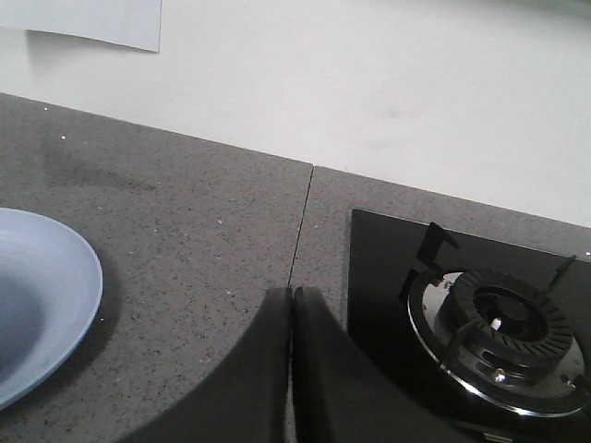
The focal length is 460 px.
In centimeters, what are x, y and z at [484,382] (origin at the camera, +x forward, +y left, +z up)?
(38.2, -15.3, -14.6)

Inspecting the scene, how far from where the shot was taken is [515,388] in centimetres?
38.2

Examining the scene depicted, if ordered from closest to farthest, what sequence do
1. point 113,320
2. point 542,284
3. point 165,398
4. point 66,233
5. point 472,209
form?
1. point 165,398
2. point 113,320
3. point 66,233
4. point 542,284
5. point 472,209

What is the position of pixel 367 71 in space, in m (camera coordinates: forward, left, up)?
(0.604, -0.090, 0.177)

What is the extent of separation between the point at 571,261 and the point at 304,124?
0.370 m

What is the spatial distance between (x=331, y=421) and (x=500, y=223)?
63.3cm

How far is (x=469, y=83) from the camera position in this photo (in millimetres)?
591

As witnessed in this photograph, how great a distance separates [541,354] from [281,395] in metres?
0.391

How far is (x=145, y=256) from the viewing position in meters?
0.437

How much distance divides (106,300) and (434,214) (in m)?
0.433

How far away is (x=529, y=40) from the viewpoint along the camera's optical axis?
55.8 cm

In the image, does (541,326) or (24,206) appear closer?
(541,326)

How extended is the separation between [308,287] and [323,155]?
0.269 meters

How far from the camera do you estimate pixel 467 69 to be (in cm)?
58.3

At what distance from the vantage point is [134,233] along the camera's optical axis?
463 mm

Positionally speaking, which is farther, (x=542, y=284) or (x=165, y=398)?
(x=542, y=284)

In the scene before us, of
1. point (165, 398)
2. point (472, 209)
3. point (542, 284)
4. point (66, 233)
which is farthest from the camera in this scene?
point (472, 209)

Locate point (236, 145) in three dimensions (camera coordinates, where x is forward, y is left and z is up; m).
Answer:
(0.682, 0.092, 0.091)

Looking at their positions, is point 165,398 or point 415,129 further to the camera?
point 415,129

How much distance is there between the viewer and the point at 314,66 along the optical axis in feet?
2.006

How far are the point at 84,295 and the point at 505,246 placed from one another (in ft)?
1.568

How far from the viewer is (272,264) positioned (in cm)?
46.9

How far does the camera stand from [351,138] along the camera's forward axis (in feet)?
2.134
